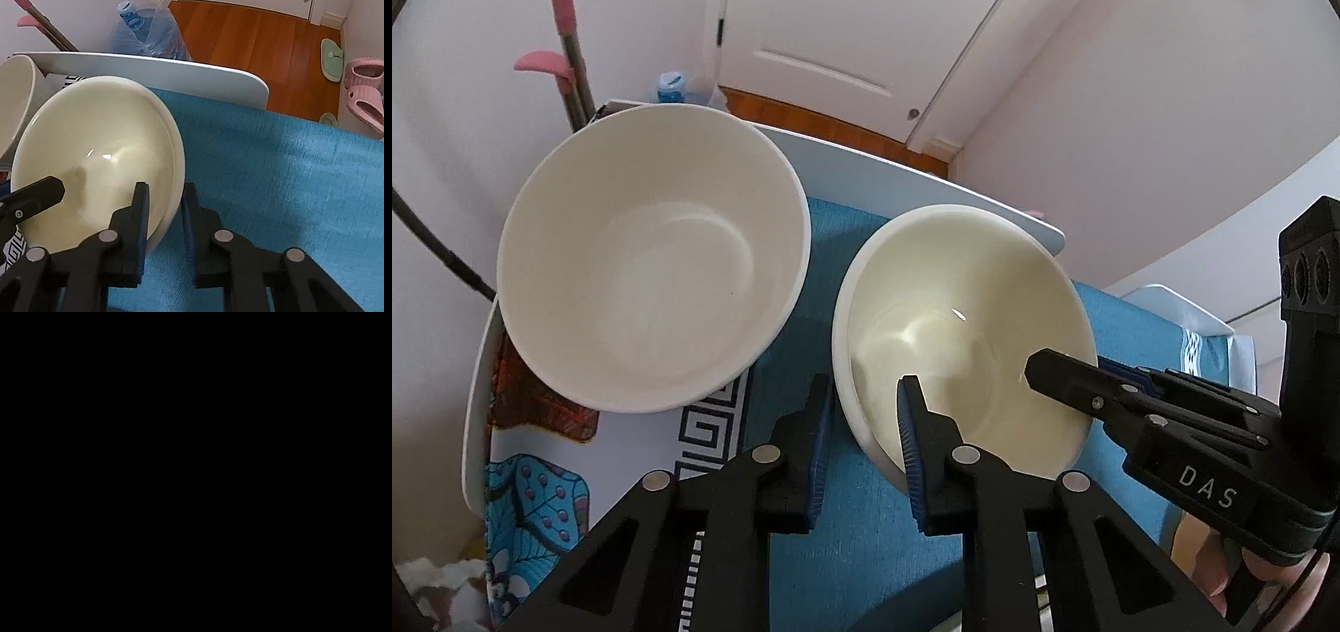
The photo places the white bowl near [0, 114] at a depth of 16.0 centimeters.
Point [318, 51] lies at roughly 80.0 centimeters from the camera.
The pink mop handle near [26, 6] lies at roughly 24.9 centimeters from the camera.
